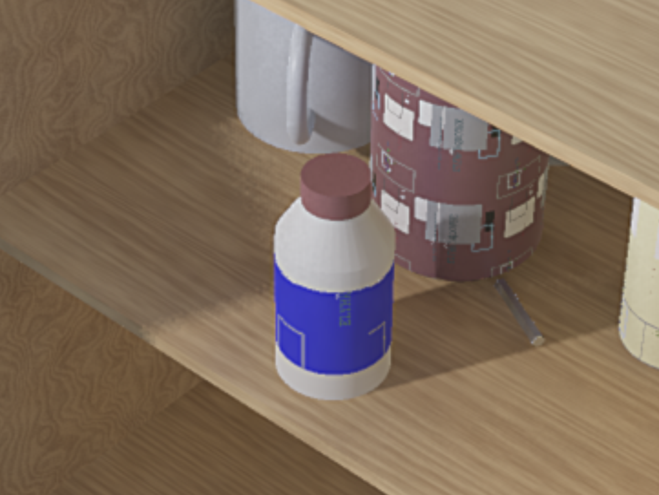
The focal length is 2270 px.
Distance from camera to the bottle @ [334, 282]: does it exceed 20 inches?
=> yep
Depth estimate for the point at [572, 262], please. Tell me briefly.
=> From where the picture was taken, the point at [572, 262] is about 42.4 inches away.
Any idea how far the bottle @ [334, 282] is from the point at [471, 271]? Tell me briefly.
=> Going straight from the bottle @ [334, 282] to the point at [471, 271] covers 4.5 inches.
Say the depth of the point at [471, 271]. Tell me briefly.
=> Along the camera's viewing axis, the point at [471, 271] is 41.5 inches out.
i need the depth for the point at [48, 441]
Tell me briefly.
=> In this image, the depth of the point at [48, 441] is roughly 48.6 inches.
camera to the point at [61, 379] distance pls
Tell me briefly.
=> The depth of the point at [61, 379] is 47.9 inches.
